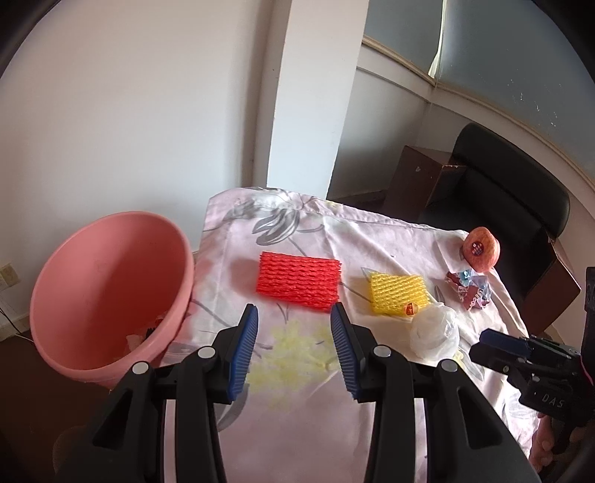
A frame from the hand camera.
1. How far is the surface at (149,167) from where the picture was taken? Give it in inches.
20.9 in
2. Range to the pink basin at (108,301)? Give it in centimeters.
26.8 cm
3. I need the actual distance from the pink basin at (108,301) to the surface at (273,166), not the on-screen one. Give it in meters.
0.569 m
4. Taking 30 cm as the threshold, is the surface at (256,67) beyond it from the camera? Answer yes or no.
Yes
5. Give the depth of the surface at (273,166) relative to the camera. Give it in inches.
26.0 in
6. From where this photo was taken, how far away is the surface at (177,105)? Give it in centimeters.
46.4 cm
